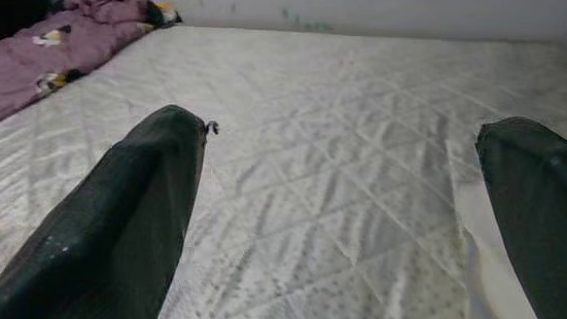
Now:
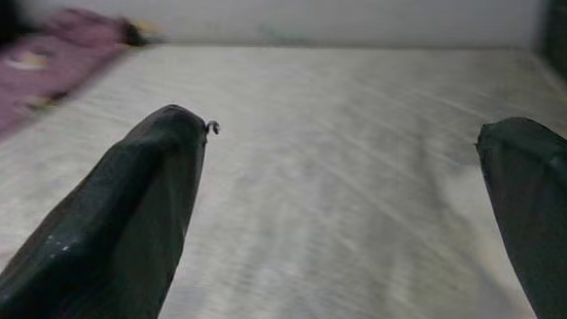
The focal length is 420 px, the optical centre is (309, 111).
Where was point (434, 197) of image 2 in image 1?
[445, 204]
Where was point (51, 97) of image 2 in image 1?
[70, 75]
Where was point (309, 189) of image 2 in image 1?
[311, 187]
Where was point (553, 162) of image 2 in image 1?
on the gripper
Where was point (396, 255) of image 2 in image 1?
[395, 266]
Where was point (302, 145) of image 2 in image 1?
[310, 138]
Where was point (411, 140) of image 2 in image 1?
[426, 139]
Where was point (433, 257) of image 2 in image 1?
[436, 272]
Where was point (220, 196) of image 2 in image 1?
[219, 188]
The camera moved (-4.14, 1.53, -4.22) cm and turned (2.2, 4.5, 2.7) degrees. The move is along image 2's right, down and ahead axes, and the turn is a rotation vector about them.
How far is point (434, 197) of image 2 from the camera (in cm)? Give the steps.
Same point in image 1: (445, 204)
Lens distortion: small
Corrected for the turn = (445, 204) rotated by (-2.2, -4.5, -2.7) degrees = (415, 213)
Parallax in x = 415 - 434 = -19 px
Pixels from centre = 415 - 309 = 106 px
Depth = (focal length × move right - pixels from centre × move ahead) / parallax = (420 × (-4.14) - 106 × (-4.22)) / (-19) = (-1738.8 - (-447.32)) / (-19) = -1291.48 / (-19) = 68.0 cm
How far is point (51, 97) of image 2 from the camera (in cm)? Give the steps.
Same point in image 1: (70, 75)
Lens distortion: small
Corrected for the turn = (70, 75) rotated by (-2.2, -4.5, -2.7) degrees = (24, 102)
Parallax in x = 24 - 51 = -27 px
Pixels from centre = 24 - 309 = -285 px
Depth = (focal length × move right - pixels from centre × move ahead) / parallax = (420 × (-4.14) - (-285) × (-4.22)) / (-27) = (-1738.8 - 1202.7) / (-27) = -2941.5 / (-27) = 108.9 cm
